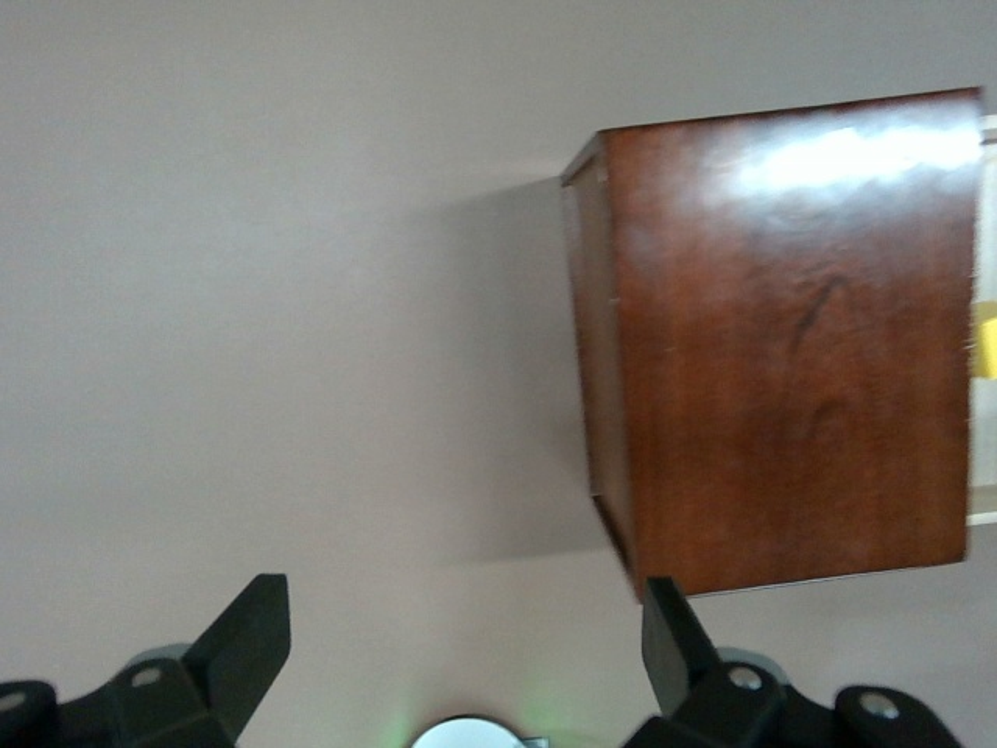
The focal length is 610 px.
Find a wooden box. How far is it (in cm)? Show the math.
Position in the image: (773, 261)
Endpoints: (767, 113), (811, 578)
Apparent span = √((811 − 767)² + (578 − 113)²) = 467 px
Real span ≈ 33.9 cm
Depth = focal length × real span / apparent span = 610 × 33.9 / 467 = 44.3 cm
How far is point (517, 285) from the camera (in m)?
0.618
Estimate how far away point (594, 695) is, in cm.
70.9
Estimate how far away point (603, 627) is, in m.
0.692
